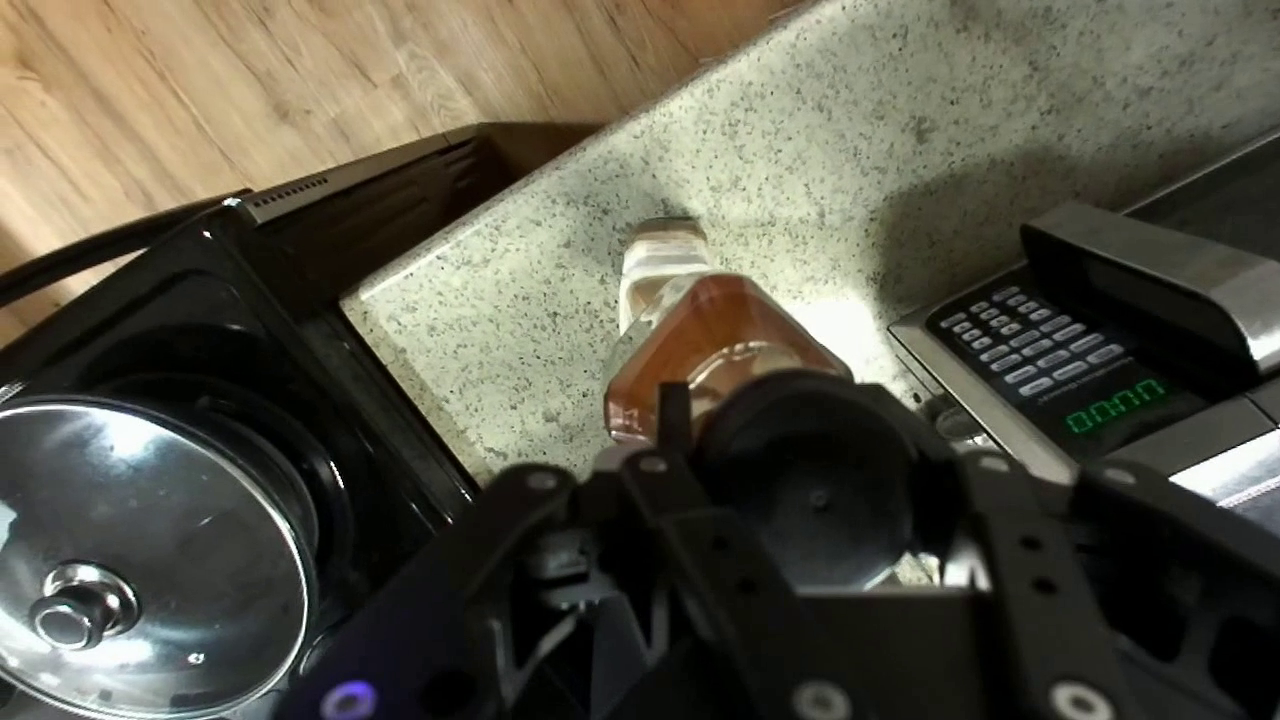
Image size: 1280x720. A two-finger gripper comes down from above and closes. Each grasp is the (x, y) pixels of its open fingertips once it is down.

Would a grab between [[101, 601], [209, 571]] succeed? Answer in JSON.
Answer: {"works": false, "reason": "finger_hits_object"}

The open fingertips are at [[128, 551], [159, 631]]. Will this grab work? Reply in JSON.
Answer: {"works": false, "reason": "slips"}

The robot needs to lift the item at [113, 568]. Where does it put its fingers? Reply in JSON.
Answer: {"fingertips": [[23, 589], [161, 594]]}

